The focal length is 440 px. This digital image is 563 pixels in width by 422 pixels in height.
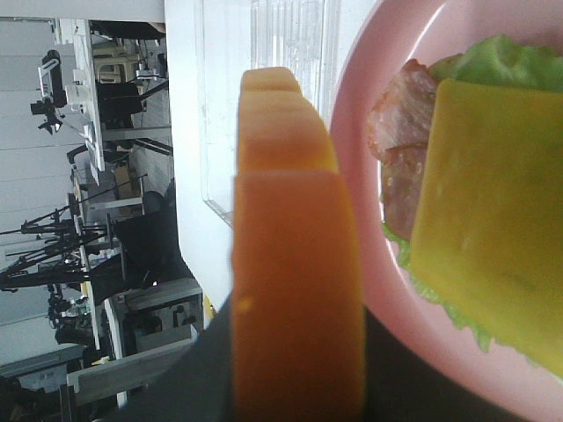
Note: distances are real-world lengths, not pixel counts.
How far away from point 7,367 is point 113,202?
1.734 meters

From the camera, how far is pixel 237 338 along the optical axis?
66 millimetres

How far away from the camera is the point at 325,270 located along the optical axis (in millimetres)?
66

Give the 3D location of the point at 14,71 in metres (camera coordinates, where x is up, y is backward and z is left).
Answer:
(0.965, -3.482, 2.093)

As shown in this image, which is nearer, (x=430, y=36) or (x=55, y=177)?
(x=430, y=36)

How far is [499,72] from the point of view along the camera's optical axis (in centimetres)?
15.4

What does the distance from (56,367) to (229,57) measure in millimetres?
4401

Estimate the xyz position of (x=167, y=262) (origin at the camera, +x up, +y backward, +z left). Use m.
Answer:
(-0.343, -2.229, 0.576)

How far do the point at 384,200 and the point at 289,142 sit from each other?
0.137m

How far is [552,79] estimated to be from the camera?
140mm

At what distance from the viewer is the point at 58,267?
311.8 centimetres

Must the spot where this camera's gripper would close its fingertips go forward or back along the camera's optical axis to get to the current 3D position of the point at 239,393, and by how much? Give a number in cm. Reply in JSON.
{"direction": "back", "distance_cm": 5.5}

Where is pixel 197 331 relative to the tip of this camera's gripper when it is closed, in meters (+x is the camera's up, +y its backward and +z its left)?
(-0.383, -1.211, 0.254)

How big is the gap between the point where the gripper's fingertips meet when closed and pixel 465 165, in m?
0.091

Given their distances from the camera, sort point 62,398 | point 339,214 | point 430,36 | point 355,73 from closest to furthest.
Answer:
point 339,214 → point 430,36 → point 355,73 → point 62,398

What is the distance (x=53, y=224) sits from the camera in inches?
141.39

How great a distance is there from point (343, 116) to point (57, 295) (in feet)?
12.769

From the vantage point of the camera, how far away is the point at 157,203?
235.7 centimetres

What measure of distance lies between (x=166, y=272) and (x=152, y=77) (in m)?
1.597

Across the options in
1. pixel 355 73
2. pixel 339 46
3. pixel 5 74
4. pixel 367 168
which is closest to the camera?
pixel 355 73

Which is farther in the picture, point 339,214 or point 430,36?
point 430,36

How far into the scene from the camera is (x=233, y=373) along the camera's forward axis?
7.3cm

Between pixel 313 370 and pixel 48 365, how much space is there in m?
4.664

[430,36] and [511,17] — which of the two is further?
[430,36]

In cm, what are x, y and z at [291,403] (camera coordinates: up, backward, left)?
(-3.0, -6.4, -0.1)

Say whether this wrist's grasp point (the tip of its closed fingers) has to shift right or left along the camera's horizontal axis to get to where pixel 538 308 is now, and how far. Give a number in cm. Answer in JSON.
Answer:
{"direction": "right", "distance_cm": 8.4}

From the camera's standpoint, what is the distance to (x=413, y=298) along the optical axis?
0.232 m
